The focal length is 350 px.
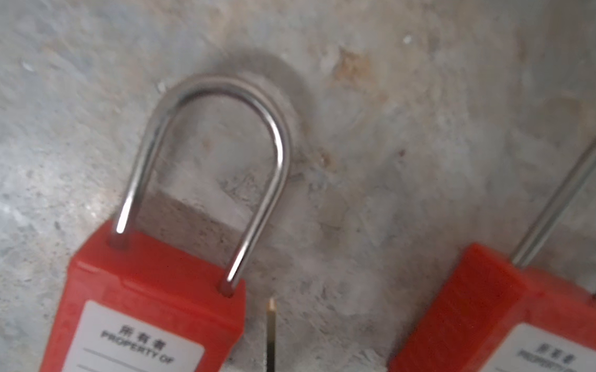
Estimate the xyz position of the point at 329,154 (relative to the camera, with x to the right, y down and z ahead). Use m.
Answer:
(0.007, -0.006, 0.086)

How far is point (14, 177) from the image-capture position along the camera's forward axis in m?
0.08

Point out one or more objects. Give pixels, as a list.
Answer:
- silvery key (270,359)

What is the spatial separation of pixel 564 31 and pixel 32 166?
0.12 m

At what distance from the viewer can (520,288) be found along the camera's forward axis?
80mm

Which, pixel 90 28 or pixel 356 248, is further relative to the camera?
pixel 356 248

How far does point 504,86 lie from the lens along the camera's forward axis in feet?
0.28

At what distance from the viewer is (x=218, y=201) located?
0.279 ft

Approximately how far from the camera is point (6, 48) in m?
0.07

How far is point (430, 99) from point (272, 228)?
45 millimetres

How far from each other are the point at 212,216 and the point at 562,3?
0.278ft

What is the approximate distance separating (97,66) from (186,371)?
0.07m

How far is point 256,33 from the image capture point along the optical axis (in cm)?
7.7

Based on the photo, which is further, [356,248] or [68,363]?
[356,248]

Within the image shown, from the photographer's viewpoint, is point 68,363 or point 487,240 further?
point 487,240

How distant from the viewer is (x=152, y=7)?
73mm

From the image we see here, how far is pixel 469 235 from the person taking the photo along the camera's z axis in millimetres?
96

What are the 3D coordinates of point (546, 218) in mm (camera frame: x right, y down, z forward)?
(61, 8, 95)
